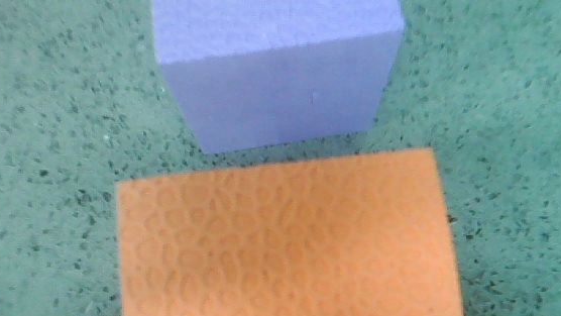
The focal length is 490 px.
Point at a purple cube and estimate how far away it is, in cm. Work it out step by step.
Position in the image: (261, 73)
Opposite edges: (164, 76), (387, 76)
Apparent span = 387 - 164 = 223 px
Physical span ~ 5.9 cm
Depth = focal length * physical span / apparent span = 490 * 5.9 / 223 = 13.0 cm
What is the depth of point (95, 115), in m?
0.175
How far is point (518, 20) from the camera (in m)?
0.183
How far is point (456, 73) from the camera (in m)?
0.178
